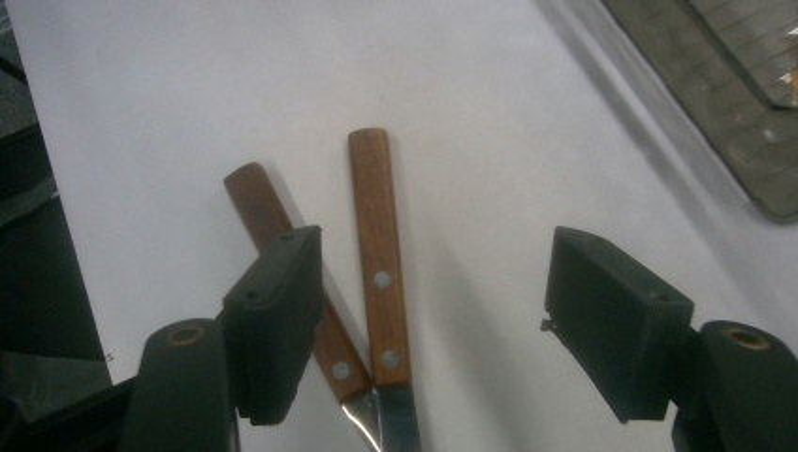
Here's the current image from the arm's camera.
1. the straight wooden handle at (369, 153) how wide
1.4 cm
2. Give the true size of the straight wooden handle at (369, 153) along its longest axis.
9.5 cm
3. Depth to the straight wooden handle at (369, 153), please.
16.1 cm
